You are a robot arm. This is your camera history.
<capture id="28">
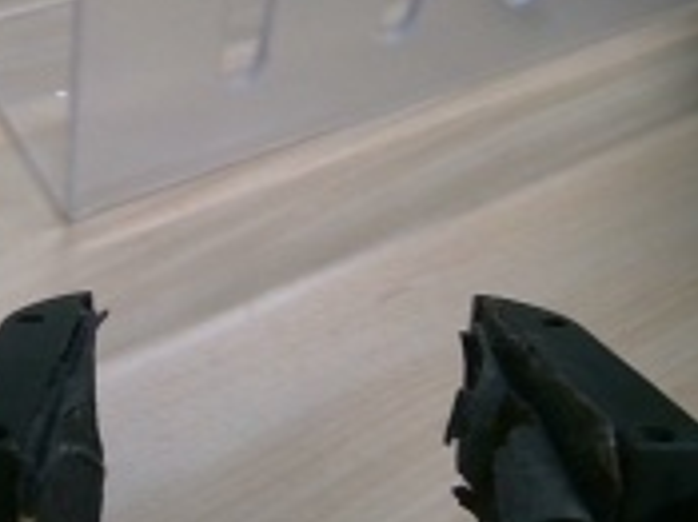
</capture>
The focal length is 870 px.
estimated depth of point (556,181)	23 cm
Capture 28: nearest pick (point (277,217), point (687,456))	point (687,456)
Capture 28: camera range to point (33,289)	16 cm
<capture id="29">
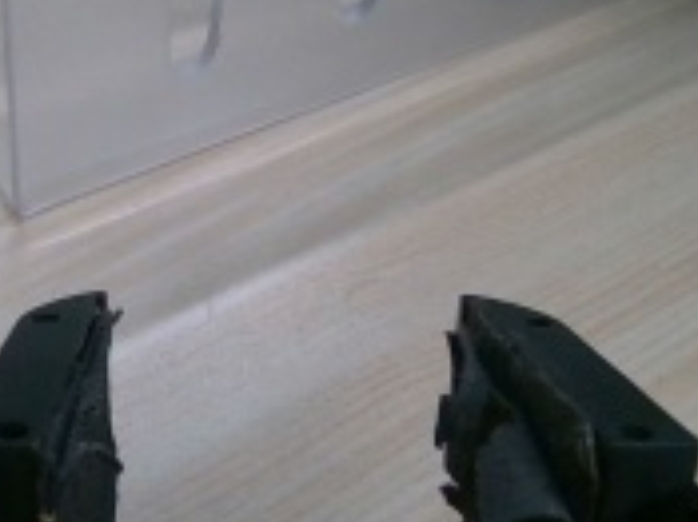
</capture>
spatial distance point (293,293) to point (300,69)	5 cm
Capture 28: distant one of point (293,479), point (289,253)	point (289,253)
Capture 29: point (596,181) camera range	22 cm
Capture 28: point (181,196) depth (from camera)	19 cm
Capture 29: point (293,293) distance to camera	18 cm
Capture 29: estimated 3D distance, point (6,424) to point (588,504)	5 cm
